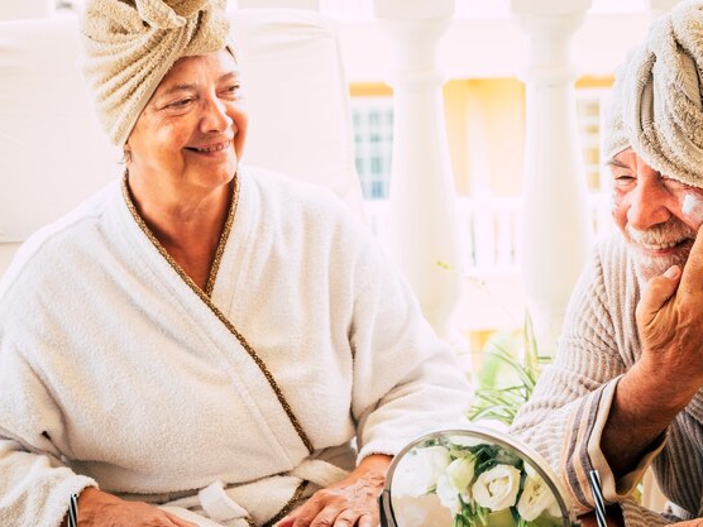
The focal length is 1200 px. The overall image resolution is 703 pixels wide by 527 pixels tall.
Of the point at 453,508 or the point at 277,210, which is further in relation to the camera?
the point at 277,210

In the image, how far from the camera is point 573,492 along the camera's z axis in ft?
4.72

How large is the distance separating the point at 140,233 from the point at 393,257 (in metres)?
0.68

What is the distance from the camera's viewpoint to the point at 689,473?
161 centimetres

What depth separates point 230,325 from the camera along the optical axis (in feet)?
5.67

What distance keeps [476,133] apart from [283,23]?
27.3 ft

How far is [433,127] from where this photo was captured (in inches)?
87.4

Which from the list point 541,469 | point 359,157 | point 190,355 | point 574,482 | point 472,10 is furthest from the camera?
point 359,157

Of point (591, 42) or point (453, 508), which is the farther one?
point (591, 42)

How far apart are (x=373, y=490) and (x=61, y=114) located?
2.95 ft

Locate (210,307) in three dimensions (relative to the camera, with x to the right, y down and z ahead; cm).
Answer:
(-20, 6, 172)

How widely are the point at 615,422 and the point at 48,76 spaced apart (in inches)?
46.2

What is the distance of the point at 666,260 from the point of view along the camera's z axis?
4.63ft

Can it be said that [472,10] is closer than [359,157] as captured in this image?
Yes

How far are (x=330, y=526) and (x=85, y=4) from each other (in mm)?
785

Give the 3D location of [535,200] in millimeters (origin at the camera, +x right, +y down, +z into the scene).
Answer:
(348, -119, 2265)

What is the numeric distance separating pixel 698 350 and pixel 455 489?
37 cm

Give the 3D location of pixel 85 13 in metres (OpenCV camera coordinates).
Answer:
(-0.37, -0.35, 1.66)

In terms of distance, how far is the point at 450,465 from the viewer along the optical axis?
1.19 m

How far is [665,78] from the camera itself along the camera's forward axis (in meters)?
1.32

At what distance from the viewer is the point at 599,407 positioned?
4.79 ft

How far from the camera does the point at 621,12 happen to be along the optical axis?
4.32m

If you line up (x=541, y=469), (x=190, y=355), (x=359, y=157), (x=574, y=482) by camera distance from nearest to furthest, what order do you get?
(x=541, y=469), (x=574, y=482), (x=190, y=355), (x=359, y=157)
